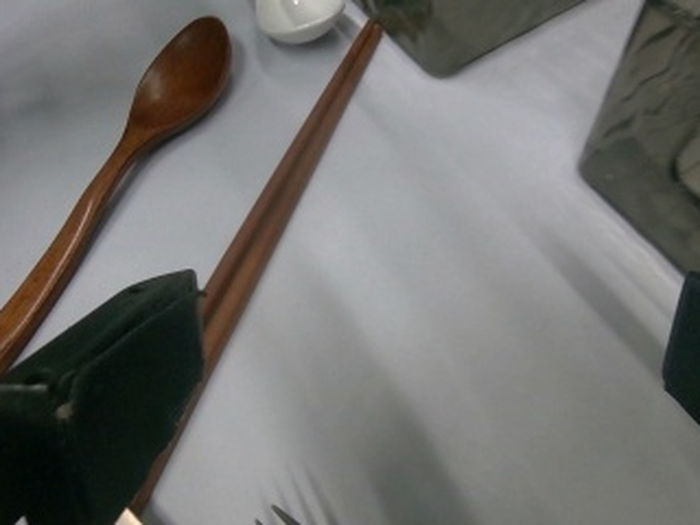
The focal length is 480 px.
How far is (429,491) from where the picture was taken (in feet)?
0.466

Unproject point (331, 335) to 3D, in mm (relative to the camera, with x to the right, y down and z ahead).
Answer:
(-6, 26, 170)

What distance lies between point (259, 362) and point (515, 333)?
8.9cm

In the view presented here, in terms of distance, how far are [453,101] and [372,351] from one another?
120 mm

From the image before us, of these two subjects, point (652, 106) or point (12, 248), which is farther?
point (12, 248)

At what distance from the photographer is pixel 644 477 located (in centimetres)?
13.4

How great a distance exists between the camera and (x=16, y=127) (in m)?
0.246

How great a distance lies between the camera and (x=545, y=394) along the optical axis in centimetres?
14.9

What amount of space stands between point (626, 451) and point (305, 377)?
104 millimetres

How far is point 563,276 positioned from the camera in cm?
16.6

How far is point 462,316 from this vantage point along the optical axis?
165 millimetres

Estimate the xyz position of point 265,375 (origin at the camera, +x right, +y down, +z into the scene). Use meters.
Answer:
(-0.029, 0.039, 0.167)

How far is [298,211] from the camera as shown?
19.6cm

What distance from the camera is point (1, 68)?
0.881ft

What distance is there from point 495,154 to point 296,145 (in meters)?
0.084

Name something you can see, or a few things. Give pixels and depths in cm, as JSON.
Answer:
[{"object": "wooden spoon", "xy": [138, 121], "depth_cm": 21.7}]

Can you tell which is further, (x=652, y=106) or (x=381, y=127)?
(x=381, y=127)

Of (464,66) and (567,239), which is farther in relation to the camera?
(464,66)
